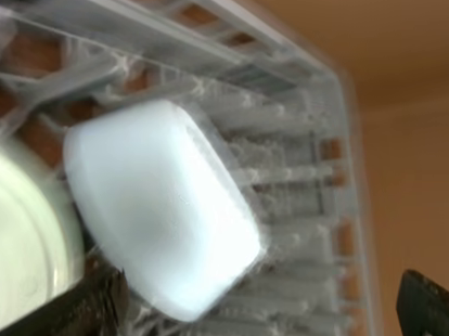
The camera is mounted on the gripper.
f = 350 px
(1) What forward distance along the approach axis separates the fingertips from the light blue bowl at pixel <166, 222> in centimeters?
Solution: 4.6 centimeters.
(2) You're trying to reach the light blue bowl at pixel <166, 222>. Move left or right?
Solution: Left.
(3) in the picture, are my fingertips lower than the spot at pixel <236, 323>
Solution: No.
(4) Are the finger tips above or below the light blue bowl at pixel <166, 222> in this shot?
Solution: Below.
